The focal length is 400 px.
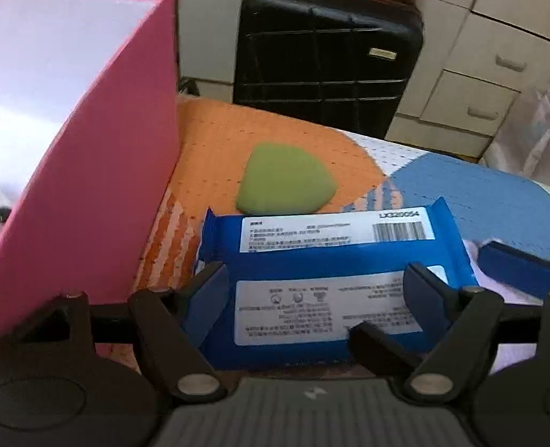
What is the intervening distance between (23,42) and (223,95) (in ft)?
3.137

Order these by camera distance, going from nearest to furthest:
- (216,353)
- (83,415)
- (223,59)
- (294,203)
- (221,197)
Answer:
1. (83,415)
2. (216,353)
3. (294,203)
4. (221,197)
5. (223,59)

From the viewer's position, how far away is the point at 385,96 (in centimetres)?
73.5

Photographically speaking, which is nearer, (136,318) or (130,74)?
(136,318)

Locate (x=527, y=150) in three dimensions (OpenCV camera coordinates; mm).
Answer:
(673, -180, 895)

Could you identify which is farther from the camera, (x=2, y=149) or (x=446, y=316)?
(x=2, y=149)

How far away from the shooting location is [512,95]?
3.037 feet

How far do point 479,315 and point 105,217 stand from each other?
0.415 feet

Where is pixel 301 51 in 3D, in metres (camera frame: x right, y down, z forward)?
(0.046, -0.313, 0.681)

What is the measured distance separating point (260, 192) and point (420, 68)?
905mm

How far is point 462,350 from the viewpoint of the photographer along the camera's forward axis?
0.231ft

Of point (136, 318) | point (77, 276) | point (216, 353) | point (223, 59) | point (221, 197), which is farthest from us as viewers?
point (223, 59)

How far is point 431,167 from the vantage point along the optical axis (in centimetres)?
25.4

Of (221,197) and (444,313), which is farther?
(221,197)

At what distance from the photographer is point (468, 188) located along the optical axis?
0.249 m

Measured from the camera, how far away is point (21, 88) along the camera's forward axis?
0.204 metres

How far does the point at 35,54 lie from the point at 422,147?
114.4cm

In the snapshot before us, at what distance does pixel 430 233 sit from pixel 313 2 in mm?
597

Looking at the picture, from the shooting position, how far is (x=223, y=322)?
15.3 cm

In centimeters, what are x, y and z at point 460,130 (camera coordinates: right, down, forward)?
(55.0, -27.0, 107.1)

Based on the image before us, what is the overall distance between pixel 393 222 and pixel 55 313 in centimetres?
14.5

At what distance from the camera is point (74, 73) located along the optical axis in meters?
0.188

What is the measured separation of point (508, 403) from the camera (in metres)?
0.052
